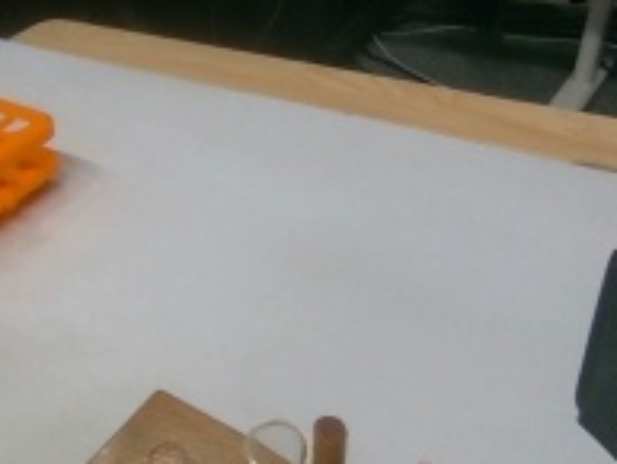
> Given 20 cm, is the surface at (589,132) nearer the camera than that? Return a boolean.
False
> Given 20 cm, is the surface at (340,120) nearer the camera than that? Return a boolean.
False
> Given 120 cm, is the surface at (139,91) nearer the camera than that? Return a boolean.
True
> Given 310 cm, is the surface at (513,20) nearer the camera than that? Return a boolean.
True
